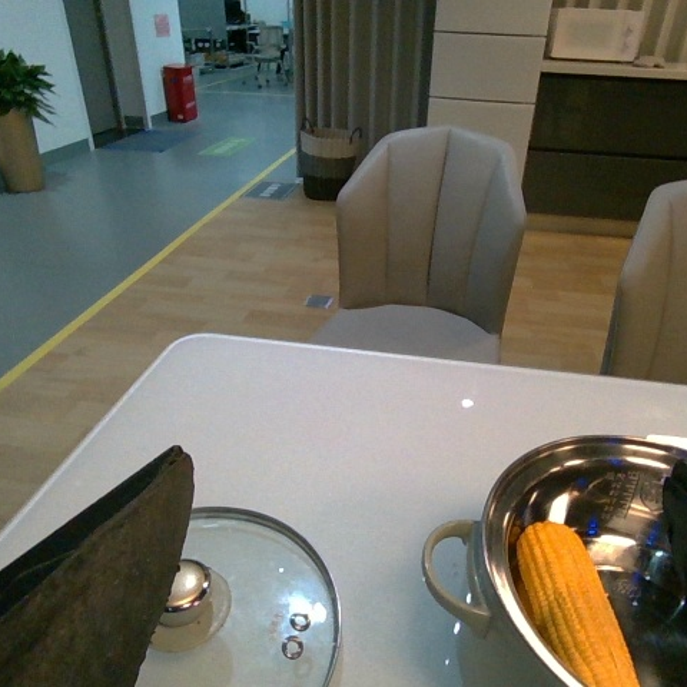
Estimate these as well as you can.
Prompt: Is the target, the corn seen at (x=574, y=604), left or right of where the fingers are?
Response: Right, I think.

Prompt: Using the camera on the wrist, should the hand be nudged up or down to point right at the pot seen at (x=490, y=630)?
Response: Move the hand down.

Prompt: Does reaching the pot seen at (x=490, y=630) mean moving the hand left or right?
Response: I'd say right.

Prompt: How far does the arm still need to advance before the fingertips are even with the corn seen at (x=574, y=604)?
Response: Something like 0.153 m.

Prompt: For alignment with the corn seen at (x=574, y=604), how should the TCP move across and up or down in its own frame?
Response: It's 0.118 m right and 0.247 m down.

